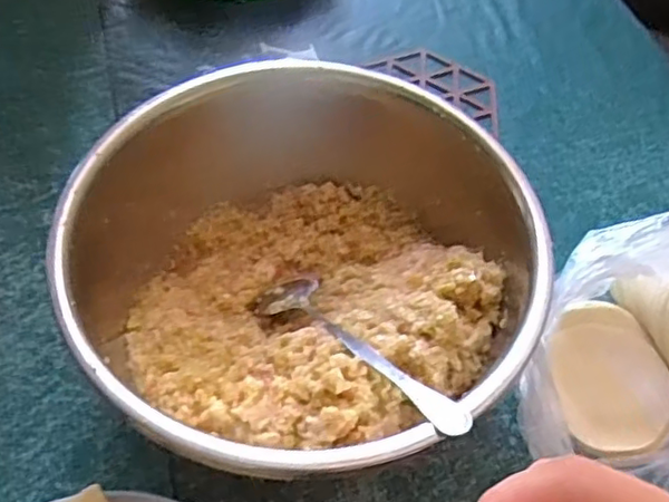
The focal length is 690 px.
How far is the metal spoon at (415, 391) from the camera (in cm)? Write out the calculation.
Edges: (266, 291), (472, 425)
Real size across the line of sight ≈ 13.1 cm
Apparent size = √((472 - 266)² + (425 - 291)²) = 246 px
Depth = focal length · real size / apparent size = 690 · 13.1 / 246 = 36.7 cm
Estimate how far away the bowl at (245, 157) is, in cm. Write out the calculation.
Edges: (47, 268), (554, 268)
Real size across the line of sight ≈ 29.7 cm
Apparent size = 554 - 47 = 507 px
Depth = focal length · real size / apparent size = 690 · 29.7 / 507 = 40.4 cm
